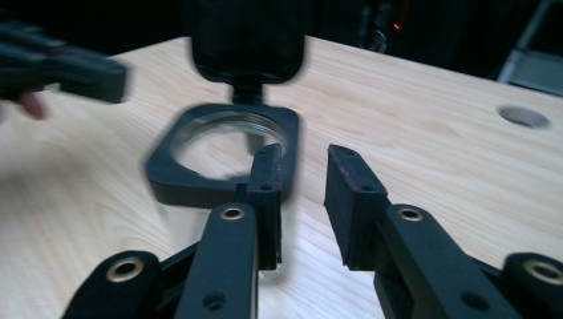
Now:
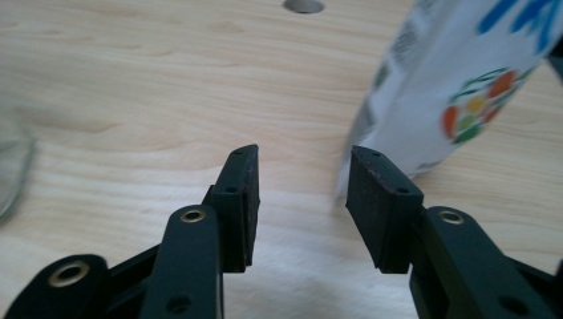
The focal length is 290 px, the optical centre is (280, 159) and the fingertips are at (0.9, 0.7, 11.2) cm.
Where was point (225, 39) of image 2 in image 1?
[442, 141]
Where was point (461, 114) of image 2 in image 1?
out of view
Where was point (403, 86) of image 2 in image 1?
out of view
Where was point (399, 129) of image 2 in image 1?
out of view
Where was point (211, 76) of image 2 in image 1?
[435, 181]
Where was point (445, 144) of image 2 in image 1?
out of view
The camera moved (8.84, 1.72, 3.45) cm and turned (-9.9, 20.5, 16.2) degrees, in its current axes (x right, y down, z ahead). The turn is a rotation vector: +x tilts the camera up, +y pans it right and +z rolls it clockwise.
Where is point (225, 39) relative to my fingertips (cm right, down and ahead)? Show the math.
Match in image 1: (442, 141)
Lens distortion: small
Corrected for the turn = (442, 141) rotated by (9.9, -20.5, -16.2) degrees = (312, 67)
Disparity in x = 312 - 225 = 87 px
Pixels from centre = 312 - 280 = 32 px
Depth = (focal length * move right - pixels from centre * move ahead) / disparity = (290 * 8.84 - 32 * 3.45) / 87 = (2563.6 - 110.4) / 87 = 2453.2 / 87 = 28.2 cm
Right of the camera: about -5.5 cm
Down from the camera: about -11.8 cm
From the fingertips = (right, down, depth) - fingertips = (-5.5, -11.8, 28.2) - (0.9, 0.7, 11.2) = (-6.4, -12.5, 17.0) cm
Is that point where the fingertips would close? no
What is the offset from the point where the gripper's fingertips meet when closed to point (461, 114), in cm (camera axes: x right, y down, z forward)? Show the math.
Match in image 1: out of view, so can't triangulate
Estimated depth: about 11.9 cm
Right of the camera = (x - centre x) * depth / focal length = (461 - 280) * 11.9 / 290 = 7.4 cm
Down from the camera = (y - centre y) * depth / focal length = (114 - 159) * 11.9 / 290 = -1.8 cm
From the fingertips = (right, down, depth) - fingertips = (7.4, -1.8, 11.9) - (0.9, 0.7, 11.2) = (6.5, -2.5, 0.7) cm
Is that point where the fingertips would close? no
